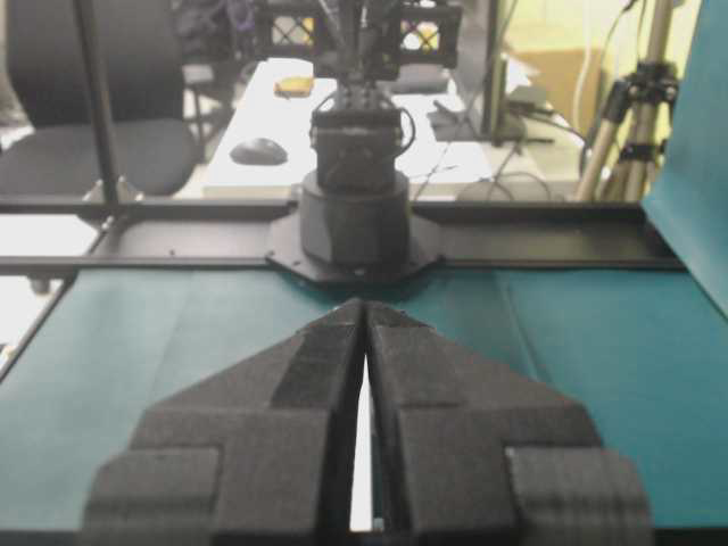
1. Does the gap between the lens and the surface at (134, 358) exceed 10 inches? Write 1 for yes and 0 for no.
1
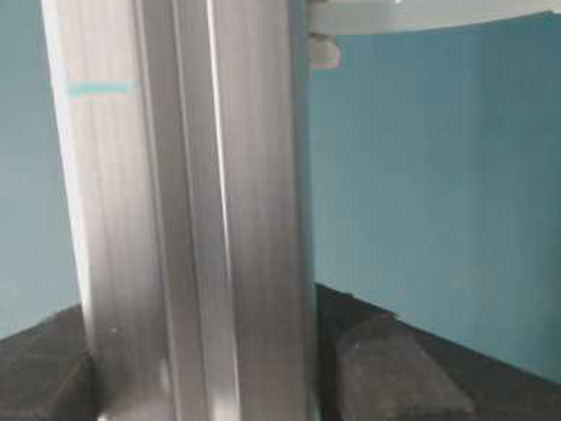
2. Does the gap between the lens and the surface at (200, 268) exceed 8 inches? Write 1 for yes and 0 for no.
0
